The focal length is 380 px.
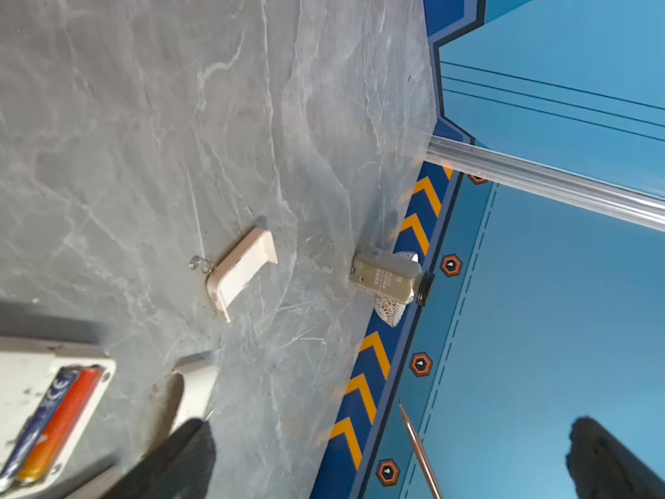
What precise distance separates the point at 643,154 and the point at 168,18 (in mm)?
677

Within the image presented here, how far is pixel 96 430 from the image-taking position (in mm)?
219

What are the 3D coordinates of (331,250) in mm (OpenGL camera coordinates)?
(2, 1, -423)

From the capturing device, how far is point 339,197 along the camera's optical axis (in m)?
0.40

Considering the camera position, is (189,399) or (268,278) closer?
(189,399)

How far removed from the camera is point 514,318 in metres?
0.71

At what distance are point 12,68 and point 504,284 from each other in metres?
0.75

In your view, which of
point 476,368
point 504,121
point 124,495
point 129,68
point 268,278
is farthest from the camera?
point 476,368

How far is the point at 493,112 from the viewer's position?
60.8cm

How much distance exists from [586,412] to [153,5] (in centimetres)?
81.1

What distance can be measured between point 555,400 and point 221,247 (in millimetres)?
687

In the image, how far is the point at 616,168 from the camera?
0.60m

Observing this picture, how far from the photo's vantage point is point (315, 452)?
0.63 metres

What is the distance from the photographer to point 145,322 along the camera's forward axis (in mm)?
221

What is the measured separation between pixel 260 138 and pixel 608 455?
233 millimetres

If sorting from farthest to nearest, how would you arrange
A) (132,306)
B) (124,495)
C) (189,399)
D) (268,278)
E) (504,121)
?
(504,121), (268,278), (189,399), (132,306), (124,495)

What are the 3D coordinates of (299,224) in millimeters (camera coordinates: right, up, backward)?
(-26, 22, -337)

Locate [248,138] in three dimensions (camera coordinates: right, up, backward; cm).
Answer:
(-5.0, 6.5, -24.4)

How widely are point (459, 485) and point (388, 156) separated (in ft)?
1.92

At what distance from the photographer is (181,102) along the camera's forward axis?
0.19 meters

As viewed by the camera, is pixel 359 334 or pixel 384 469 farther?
pixel 384 469

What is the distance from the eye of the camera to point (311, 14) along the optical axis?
0.26 metres

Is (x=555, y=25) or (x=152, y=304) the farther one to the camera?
(x=555, y=25)
